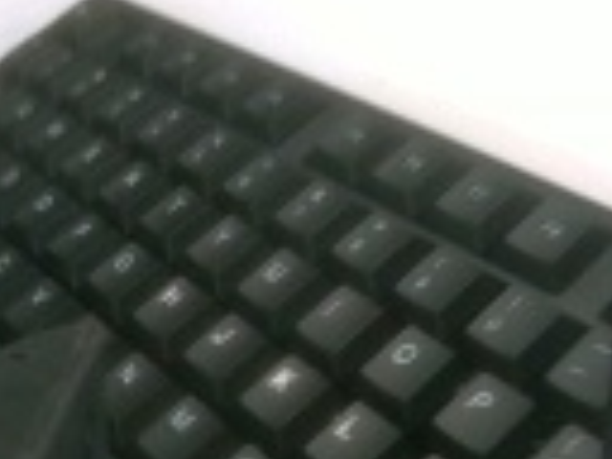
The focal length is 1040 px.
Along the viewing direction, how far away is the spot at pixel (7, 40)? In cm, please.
37.5 centimeters
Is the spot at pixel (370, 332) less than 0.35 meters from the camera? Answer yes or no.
Yes
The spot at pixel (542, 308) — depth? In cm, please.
19.4 centimeters
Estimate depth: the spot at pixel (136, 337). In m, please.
0.223 meters
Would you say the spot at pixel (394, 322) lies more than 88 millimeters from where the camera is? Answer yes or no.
Yes
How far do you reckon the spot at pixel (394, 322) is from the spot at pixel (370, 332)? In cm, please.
0.6 centimeters
